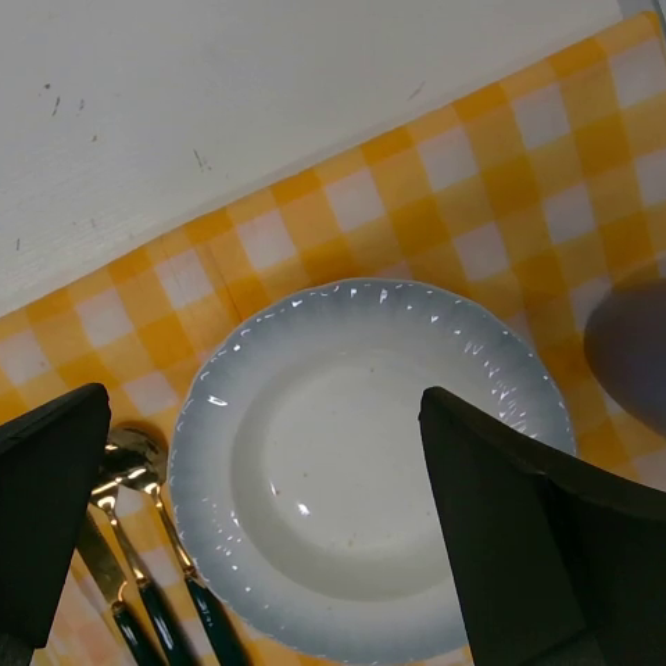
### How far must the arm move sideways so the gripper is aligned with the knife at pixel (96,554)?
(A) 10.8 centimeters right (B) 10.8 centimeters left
B

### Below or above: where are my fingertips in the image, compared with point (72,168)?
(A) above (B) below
B

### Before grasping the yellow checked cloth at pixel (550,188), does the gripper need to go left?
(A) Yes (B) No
B

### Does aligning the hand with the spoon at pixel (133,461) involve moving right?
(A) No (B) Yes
A

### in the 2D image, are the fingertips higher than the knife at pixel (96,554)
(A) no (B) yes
B

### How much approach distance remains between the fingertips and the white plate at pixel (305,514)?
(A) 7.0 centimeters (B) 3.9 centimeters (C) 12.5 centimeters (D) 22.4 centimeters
B

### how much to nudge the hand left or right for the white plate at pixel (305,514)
1.9 centimeters right

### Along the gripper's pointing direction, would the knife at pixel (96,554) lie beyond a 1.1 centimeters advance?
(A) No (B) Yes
B

